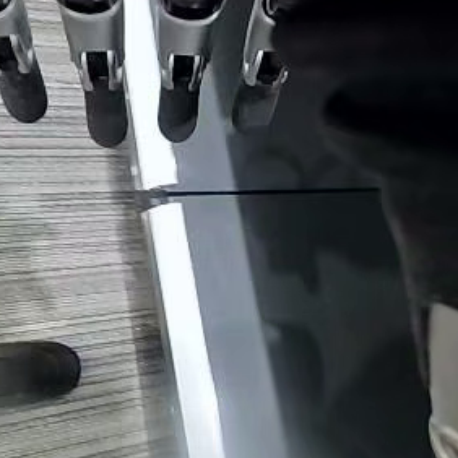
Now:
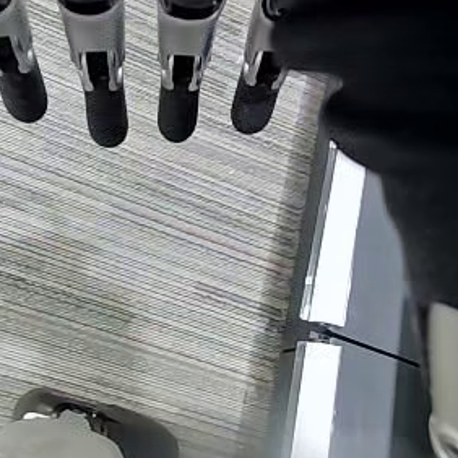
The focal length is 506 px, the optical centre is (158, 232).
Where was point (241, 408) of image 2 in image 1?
[126, 296]
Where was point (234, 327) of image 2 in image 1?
[93, 223]
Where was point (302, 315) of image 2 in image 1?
[138, 187]
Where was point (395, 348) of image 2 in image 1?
[232, 186]
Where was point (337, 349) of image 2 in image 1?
[178, 207]
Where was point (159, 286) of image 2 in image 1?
[1, 212]
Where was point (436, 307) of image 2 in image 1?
on the gripper
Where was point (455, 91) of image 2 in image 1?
on the gripper
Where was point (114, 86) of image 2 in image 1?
on the gripper
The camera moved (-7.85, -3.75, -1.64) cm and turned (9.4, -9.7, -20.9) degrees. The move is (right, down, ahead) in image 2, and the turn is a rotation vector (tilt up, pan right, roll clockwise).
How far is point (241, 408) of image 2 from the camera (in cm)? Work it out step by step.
Same point in image 1: (126, 296)
Lens distortion: small
With the camera's turn undone = (126, 296) rotated by (-9.4, 9.7, 20.9) degrees = (174, 381)
Disparity in x = 174 - 241 = -67 px
Pixels from centre = 174 - 158 = 16 px
Depth = (focal length * move right - pixels from centre * move ahead) / disparity = (506 * (-7.85) - 16 * (-1.64)) / (-67) = (-3972.1 - (-26.24)) / (-67) = -3945.86 / (-67) = 58.9 cm
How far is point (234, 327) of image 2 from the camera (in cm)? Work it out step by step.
Same point in image 1: (93, 223)
Lens distortion: small
With the camera's turn undone = (93, 223) rotated by (-9.4, 9.7, 20.9) degrees = (170, 297)
Disparity in x = 170 - 234 = -64 px
Pixels from centre = 170 - 158 = 12 px
Depth = (focal length * move right - pixels from centre * move ahead) / disparity = (506 * (-7.85) - 12 * (-1.64)) / (-64) = (-3972.1 - (-19.68)) / (-64) = -3952.42 / (-64) = 61.8 cm
